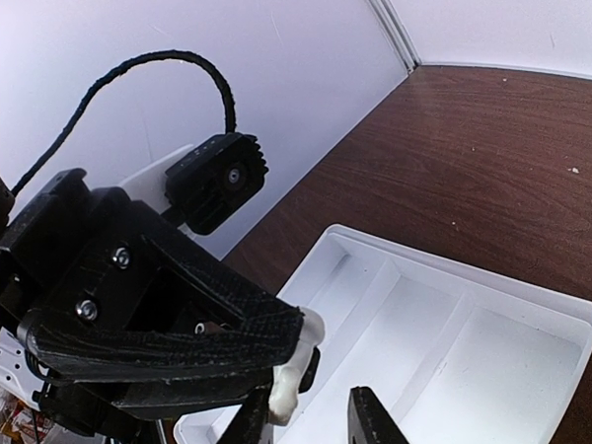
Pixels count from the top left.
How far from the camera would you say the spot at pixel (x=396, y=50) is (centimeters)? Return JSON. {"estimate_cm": 59.9}
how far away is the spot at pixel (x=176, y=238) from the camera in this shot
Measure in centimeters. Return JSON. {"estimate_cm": 10.4}
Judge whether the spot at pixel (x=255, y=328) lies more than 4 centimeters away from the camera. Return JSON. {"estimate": true}
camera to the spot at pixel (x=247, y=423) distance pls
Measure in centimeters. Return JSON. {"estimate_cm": 7.1}
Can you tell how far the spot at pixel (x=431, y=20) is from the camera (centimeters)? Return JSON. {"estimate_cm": 48.6}
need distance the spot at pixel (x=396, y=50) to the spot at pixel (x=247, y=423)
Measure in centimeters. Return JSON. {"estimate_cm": 69.5}
